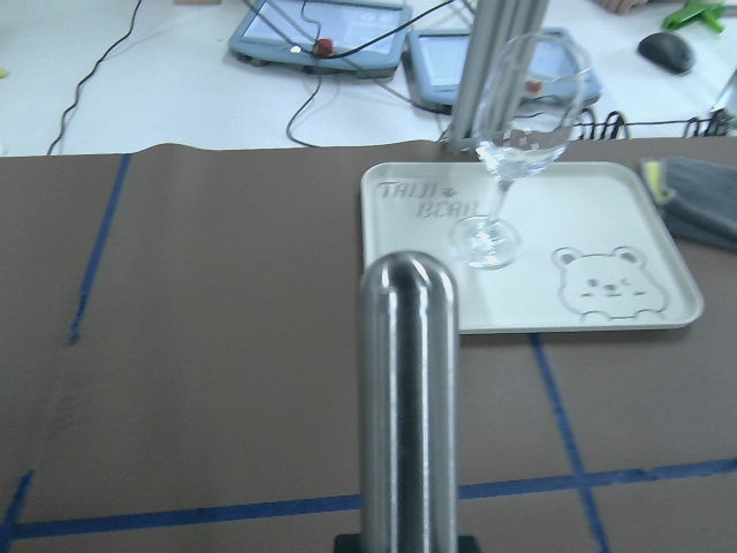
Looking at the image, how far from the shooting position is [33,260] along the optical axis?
0.498 meters

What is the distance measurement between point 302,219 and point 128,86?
1.714 feet

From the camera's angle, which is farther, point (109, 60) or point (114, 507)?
point (109, 60)

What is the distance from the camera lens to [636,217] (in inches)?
22.55

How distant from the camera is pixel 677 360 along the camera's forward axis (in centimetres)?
46.5

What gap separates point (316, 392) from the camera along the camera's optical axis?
1.408ft

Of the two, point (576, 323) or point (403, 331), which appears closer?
point (403, 331)

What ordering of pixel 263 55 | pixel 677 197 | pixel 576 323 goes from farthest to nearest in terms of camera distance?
pixel 263 55, pixel 677 197, pixel 576 323

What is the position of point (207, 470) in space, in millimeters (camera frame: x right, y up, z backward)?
(-116, -138, -386)

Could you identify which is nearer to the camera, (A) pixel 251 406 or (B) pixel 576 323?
(A) pixel 251 406

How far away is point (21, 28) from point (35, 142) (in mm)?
358

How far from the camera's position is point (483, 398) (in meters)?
0.434

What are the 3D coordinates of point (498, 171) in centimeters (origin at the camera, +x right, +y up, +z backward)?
(10.7, 9.0, -44.4)

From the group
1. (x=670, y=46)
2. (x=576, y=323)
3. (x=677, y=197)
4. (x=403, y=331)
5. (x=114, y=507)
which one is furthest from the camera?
(x=670, y=46)

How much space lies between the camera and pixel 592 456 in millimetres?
407

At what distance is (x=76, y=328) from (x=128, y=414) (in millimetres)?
99

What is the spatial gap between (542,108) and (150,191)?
399mm

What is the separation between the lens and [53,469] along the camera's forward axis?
1.243ft

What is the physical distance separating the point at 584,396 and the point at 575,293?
0.353ft

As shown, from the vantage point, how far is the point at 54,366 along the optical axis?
429 millimetres

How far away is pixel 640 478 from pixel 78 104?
90.0cm

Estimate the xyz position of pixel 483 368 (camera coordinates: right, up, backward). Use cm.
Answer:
(9.6, -7.5, -45.2)

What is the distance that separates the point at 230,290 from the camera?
1.603 ft
